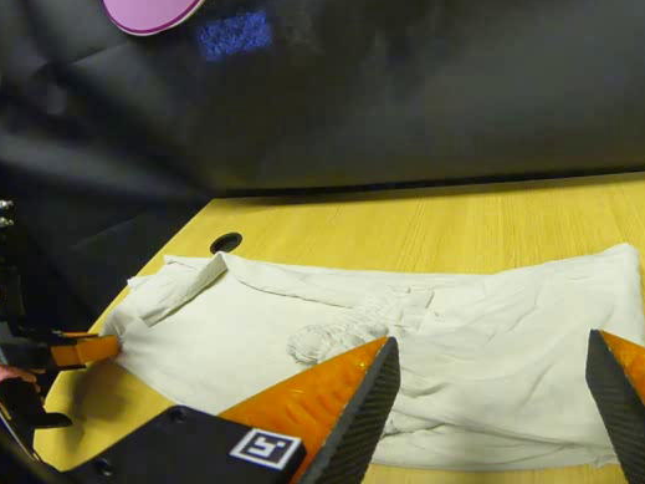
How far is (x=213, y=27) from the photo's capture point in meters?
0.461

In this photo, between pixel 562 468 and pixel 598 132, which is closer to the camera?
pixel 562 468

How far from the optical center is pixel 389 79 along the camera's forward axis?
451 mm

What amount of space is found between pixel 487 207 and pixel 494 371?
11.47 inches

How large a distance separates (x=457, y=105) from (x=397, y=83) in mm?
84

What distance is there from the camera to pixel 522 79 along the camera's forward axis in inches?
15.33

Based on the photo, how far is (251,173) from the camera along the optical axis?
2.121ft

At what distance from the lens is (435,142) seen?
50.0 centimetres

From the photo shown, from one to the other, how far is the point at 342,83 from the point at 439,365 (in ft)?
1.270

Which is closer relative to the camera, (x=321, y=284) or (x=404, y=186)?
(x=321, y=284)

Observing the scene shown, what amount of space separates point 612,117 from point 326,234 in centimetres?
43.0

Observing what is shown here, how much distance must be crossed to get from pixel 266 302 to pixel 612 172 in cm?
51.1

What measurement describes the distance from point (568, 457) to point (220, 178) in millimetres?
656

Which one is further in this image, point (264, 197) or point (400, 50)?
point (264, 197)

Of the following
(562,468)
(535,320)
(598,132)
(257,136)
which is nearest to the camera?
(562,468)

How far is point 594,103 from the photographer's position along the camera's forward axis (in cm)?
37.4

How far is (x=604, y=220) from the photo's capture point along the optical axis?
394 mm

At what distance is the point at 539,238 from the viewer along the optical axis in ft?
1.378

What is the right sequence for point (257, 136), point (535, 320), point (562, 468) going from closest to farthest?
point (562, 468) → point (535, 320) → point (257, 136)

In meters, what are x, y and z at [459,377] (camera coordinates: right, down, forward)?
(0.100, 0.130, 0.300)

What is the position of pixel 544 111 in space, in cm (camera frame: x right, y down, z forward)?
(26.8, -18.3, 41.0)

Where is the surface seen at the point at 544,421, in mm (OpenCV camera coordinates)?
(145, 162, 239)

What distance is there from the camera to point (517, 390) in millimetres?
268
